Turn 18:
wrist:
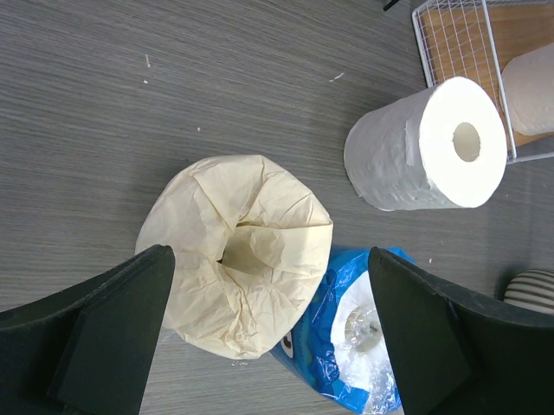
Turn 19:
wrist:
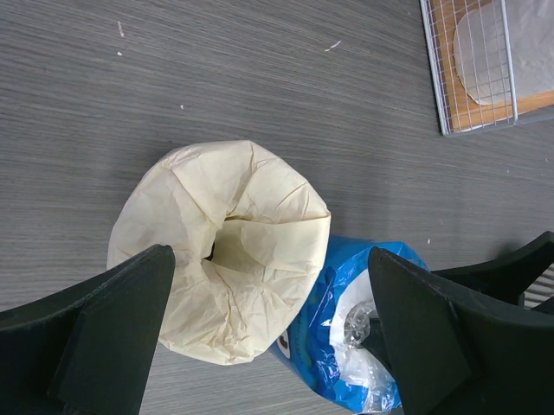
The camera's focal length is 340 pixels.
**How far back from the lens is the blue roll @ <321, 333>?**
approx. 194mm

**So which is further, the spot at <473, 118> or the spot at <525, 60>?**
the spot at <473, 118>

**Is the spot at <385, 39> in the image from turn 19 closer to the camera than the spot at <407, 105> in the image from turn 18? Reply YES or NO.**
NO

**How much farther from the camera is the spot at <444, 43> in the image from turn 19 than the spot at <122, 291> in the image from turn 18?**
277mm

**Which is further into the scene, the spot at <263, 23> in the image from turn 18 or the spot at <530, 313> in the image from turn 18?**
the spot at <263, 23> in the image from turn 18

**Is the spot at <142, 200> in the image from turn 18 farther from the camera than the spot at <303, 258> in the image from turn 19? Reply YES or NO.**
YES

